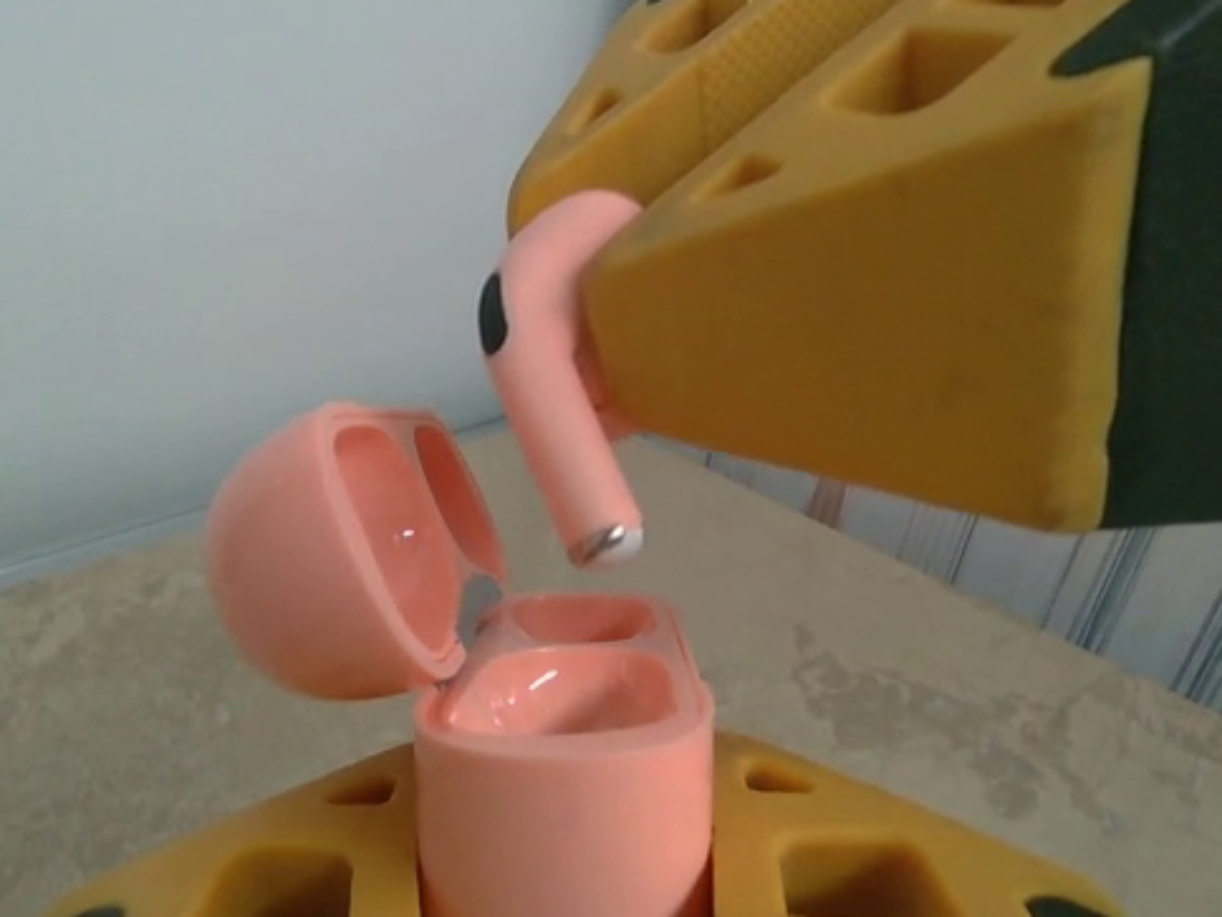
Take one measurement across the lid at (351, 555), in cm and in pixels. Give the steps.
True span: about 2.0 cm
Endpoints: (293, 422), (409, 689)
Span in pixels = sqrt((409 - 293)^2 + (689 - 422)^2) = 291 px
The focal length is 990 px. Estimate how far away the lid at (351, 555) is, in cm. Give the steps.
Distance from the camera = focal length * true span / span in pixels = 990 * 2.0 / 291 = 6.8 cm
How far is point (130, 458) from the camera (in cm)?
69.1
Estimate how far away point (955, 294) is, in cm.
6.6
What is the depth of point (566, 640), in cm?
8.2
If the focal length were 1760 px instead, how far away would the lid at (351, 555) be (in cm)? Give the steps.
Distance from the camera = focal length * true span / span in pixels = 1760 * 2.0 / 291 = 12.1 cm
